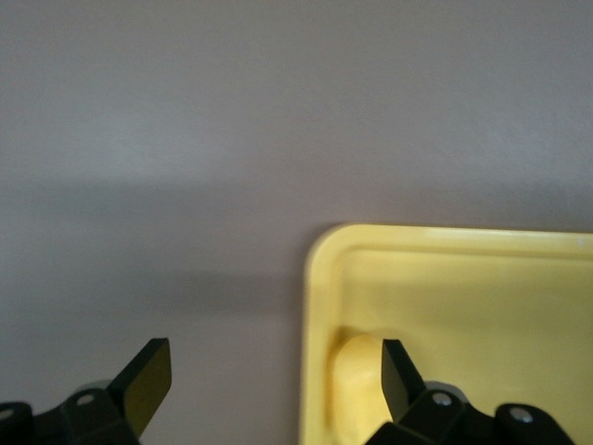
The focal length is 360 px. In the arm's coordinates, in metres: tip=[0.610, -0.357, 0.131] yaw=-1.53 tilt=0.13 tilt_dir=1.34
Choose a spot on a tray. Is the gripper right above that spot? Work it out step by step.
Tray: pixel (463, 278)
Going straight down, the gripper lands at: (305, 299)
Gap right in the picture ≈ 0.125 m
Gap up in the picture ≈ 0.012 m
Picture right, in the arm's axes = (cos(yaw), sin(yaw)) = (cos(-1.53), sin(-1.53)) = (0.041, -0.999)
Picture up, in the arm's axes = (-sin(yaw), cos(yaw)) = (0.999, 0.041)
Move = gap right · picture right + gap up · picture up = 0.125 · (0.041, -0.999) + 0.012 · (0.999, 0.041) = (0.017, -0.124) m
Target = tip + move = (0.610, -0.357) + (0.017, -0.124) = (0.627, -0.481) m
Length of the move = √(0.017² + (-0.124)²) = 0.125 m
Lined up (within 0.02 m)? 0.125 ≥ 0.02, so no
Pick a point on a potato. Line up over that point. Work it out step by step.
Potato: pixel (357, 386)
Going straight down, the gripper lands at: (305, 299)
Gap right in the picture ≈ 0.039 m
Gap up in the picture ≈ -0.055 m
Picture right, in the arm's axes = (cos(yaw), sin(yaw)) = (cos(-1.53), sin(-1.53)) = (0.041, -0.999)
Picture up, in the arm's axes = (-sin(yaw), cos(yaw)) = (0.999, 0.041)
Move = gap right · picture right + gap up · picture up = 0.039 · (0.041, -0.999) + (-0.055) · (0.999, 0.041) = (-0.053, -0.041) m
Target = tip + move = (0.610, -0.357) + (-0.053, -0.041) = (0.557, -0.398) m
Length of the move = √((-0.053)² + (-0.041)²) = 0.067 m
Lined up already (within 0.02 m)? 0.067 ≥ 0.02, so no
